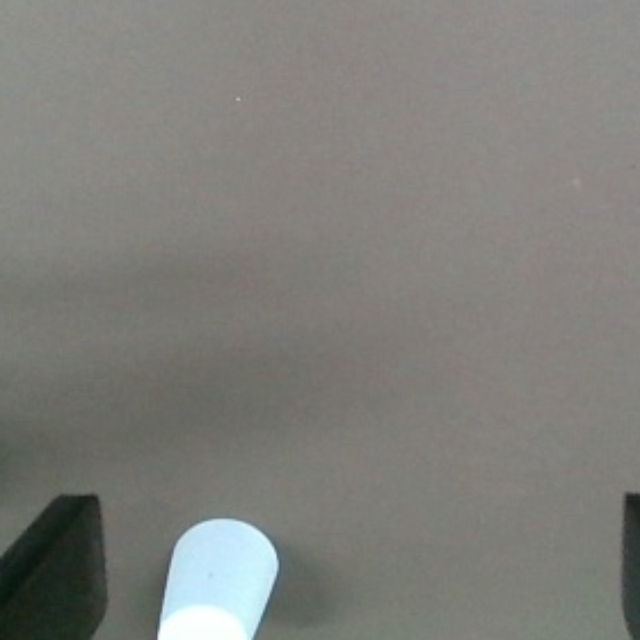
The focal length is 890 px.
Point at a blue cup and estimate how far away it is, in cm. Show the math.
Location: (218, 600)
Edge pixels: (164, 586), (263, 614)
Apparent size = sqrt((263 - 164)^2 + (614 - 586)^2) = 103 px
Real size ≈ 6.8 cm
Distance from the camera = focal length * real size / apparent size = 890 * 6.8 / 103 = 58.8 cm
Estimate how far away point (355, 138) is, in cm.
56.1
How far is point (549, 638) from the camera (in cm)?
66.6
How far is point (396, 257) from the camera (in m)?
0.583
